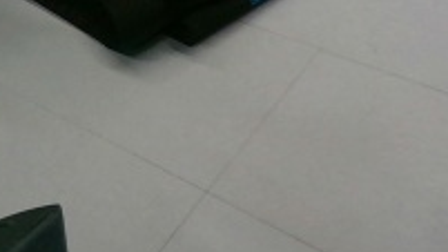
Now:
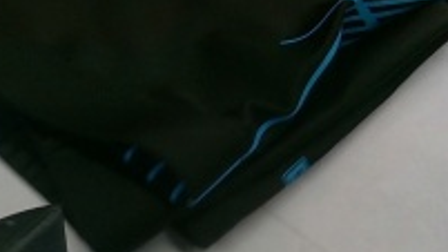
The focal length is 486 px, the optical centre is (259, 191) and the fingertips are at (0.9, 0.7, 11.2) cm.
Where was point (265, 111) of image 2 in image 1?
out of view
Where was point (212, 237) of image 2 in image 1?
[198, 38]
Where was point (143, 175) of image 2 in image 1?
out of view
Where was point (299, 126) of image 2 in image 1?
out of view
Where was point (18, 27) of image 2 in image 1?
out of view
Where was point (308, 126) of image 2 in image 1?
out of view
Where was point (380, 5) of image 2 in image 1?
out of view
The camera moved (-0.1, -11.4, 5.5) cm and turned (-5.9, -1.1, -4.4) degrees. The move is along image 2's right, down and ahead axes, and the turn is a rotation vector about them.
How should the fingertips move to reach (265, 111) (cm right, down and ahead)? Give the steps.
Match in image 1: out of view, so can't triangulate
Depth ≈ 15.6 cm
Right of the camera = (x − centre x) × depth ÷ focal length = (265 − 259) × 15.6 ÷ 486 = 0.2 cm
Down from the camera = (y − centre y) × depth ÷ focal length = (111 − 191) × 15.6 ÷ 486 = -2.6 cm
Offset = (right, down, depth) − fingertips = (0.2, -2.6, 15.6) − (0.9, 0.7, 11.2) = (-0.7, -3.3, 4.4) cm
Between the fingers? no
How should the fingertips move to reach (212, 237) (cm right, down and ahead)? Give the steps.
Match in image 1: (198, 38)
Lens distortion: small
Without the rotation = (198, 38) rotated by (5.9, 1.1, 4.4) degrees = (220, -23)
Parallax in y = -23 − 237 = -260 px
Pixels from centre = -23 − 191 = -214 px
Depth = (focal length × move down − pixels from centre × move ahead) ÷ parallax = (486 × (-11.4) − (-214) × 5.5) ÷ (-260) = (-5540.4 − (-1177)) ÷ (-260) = -4363.4 ÷ (-260) = 16.8 cm
Right of the camera = (x − centre x) × depth ÷ focal length = (212 − 259) × 16.8 ÷ 486 = -1.6 cm
Down from the camera = (y − centre y) × depth ÷ focal length = (237 − 191) × 16.8 ÷ 486 = 1.6 cm
Offset = (right, down, depth) − fingertips = (-1.6, 1.6, 16.8) − (0.9, 0.7, 11.2) = (-2.5, 0.9, 5.6) cm
Between the fingers? no
